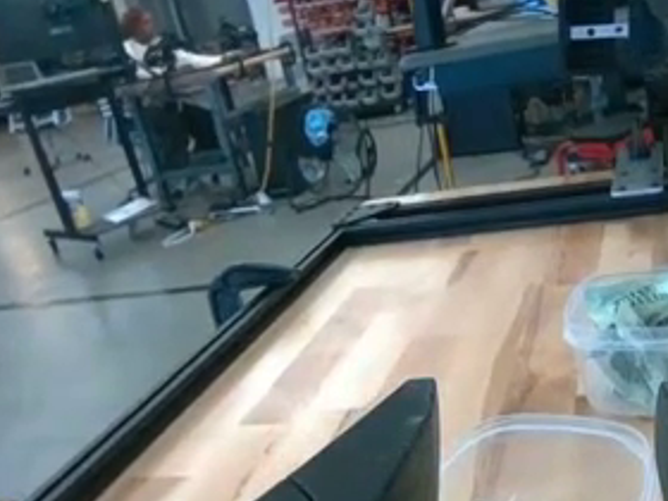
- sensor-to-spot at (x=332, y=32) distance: 11.9 ft.
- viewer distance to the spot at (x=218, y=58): 12.6 ft.
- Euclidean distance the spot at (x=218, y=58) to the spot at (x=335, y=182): 2.7 ft.
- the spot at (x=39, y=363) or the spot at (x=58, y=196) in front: The spot at (x=39, y=363).
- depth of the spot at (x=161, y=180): 12.6 ft.
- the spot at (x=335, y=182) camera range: 12.0 ft.
